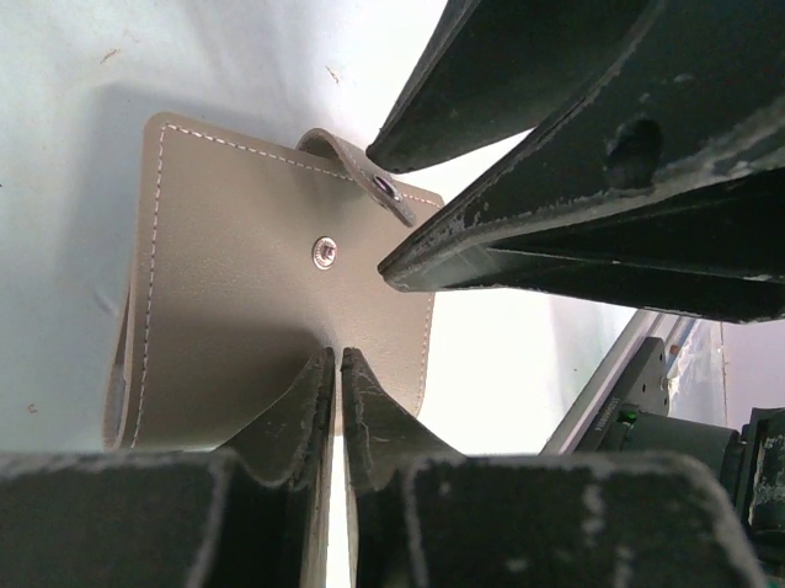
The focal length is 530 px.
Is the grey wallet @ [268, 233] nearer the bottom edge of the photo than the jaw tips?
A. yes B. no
B
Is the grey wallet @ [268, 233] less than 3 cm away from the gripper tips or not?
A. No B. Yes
A
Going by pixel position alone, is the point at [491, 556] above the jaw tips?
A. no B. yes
A
